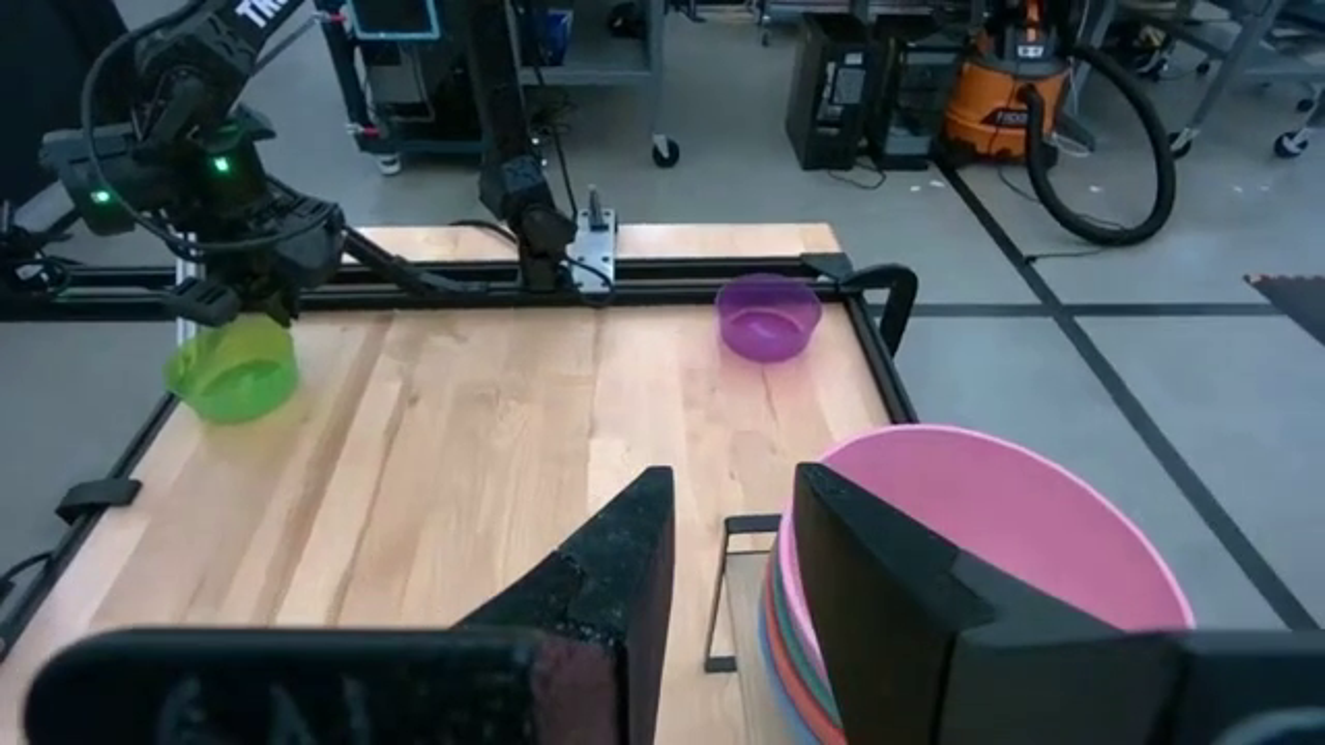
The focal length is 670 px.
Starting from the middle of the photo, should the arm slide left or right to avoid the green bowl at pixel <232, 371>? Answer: right
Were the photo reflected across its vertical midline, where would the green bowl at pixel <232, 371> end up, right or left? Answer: right
